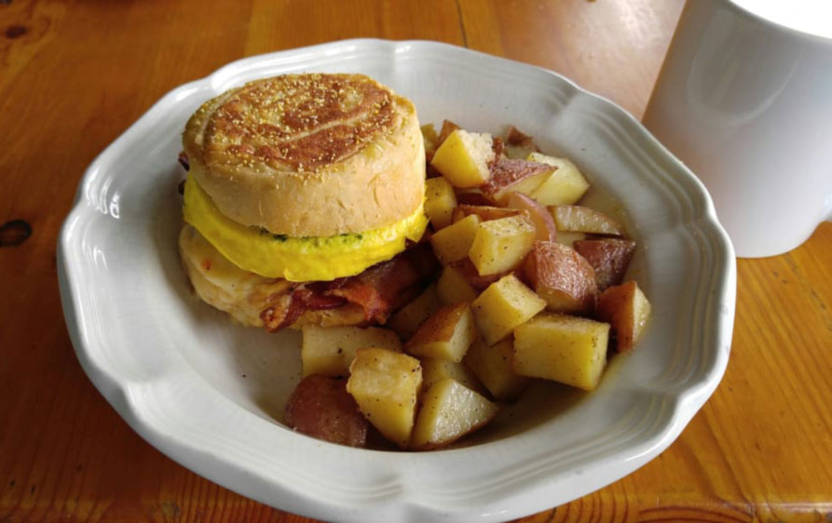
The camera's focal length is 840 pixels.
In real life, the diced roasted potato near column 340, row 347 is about 3.7 cm long.
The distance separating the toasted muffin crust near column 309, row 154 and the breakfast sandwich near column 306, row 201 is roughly 1.9 cm.
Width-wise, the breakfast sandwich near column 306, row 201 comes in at 9.6 cm.
